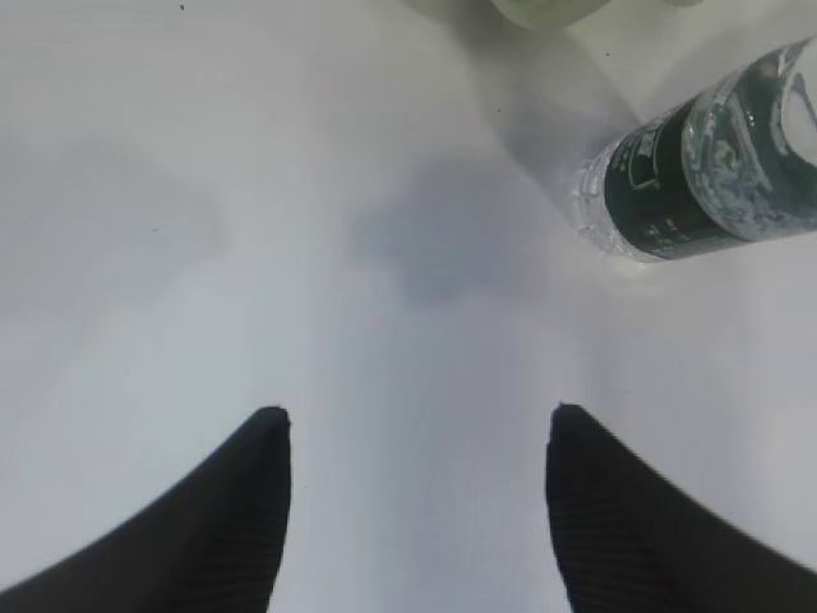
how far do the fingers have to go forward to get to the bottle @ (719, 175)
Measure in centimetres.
Approx. 9.0 cm.
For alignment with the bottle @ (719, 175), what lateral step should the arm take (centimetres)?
Right: 9.1 cm.
